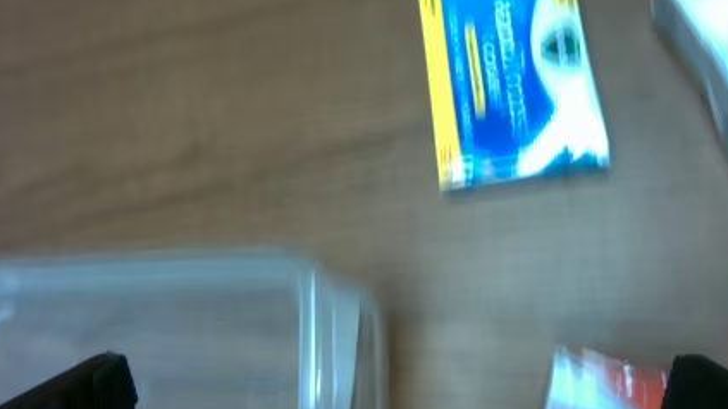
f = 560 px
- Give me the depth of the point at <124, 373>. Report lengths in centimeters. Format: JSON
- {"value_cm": 9.8}
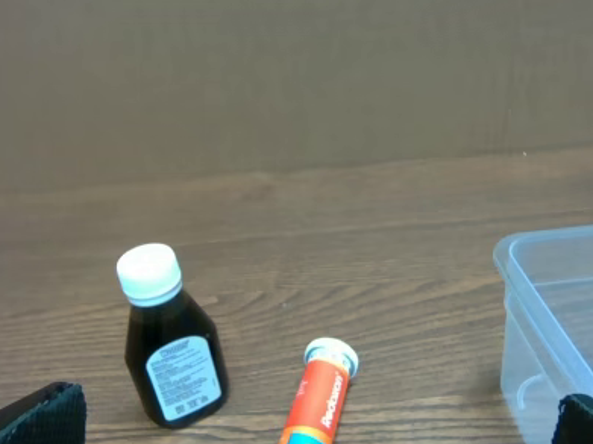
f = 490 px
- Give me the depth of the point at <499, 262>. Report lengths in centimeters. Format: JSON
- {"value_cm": 24.7}
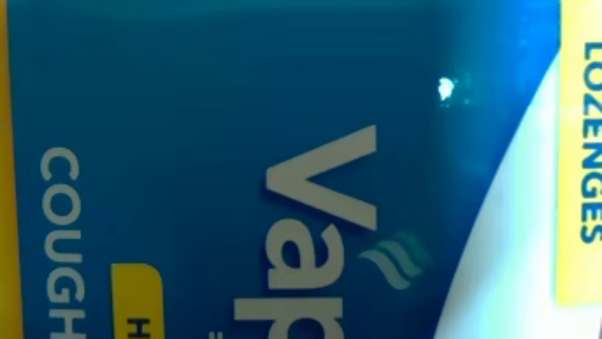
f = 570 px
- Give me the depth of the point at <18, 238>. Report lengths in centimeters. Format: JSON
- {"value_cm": 5.8}
